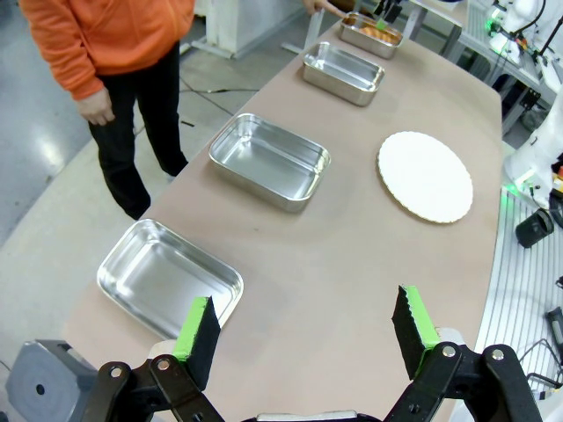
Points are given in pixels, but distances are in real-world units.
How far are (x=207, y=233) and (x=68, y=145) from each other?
1692 mm

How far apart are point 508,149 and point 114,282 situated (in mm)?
1209

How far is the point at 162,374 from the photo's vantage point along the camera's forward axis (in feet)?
0.306

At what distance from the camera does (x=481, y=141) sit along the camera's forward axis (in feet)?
2.331

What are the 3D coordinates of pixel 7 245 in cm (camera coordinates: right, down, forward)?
(-151.6, 16.6, 129.0)

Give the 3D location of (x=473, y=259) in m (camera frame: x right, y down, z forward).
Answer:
(0.373, 0.085, 0.538)

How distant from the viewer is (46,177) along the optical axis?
58.98 inches

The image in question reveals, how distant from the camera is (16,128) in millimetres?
1601

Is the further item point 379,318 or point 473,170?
point 473,170

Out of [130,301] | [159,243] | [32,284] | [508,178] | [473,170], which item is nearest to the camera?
[130,301]

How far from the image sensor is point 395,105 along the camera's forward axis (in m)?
0.711

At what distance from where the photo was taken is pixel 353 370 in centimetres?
42.2

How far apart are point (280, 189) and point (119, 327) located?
344mm

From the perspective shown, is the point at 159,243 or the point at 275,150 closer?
the point at 159,243

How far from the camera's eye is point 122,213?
1492 mm

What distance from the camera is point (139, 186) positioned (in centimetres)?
124.8

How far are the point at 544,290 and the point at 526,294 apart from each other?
10.1cm

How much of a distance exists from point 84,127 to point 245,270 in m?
1.813

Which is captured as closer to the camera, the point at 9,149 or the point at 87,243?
the point at 87,243

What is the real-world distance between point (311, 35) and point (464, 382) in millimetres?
1623

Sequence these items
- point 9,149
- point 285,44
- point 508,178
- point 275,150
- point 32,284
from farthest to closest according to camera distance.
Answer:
point 285,44
point 9,149
point 32,284
point 508,178
point 275,150

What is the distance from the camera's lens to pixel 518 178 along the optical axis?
81.0 cm

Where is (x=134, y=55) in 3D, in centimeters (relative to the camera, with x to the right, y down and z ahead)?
(-35.6, -38.7, 64.8)
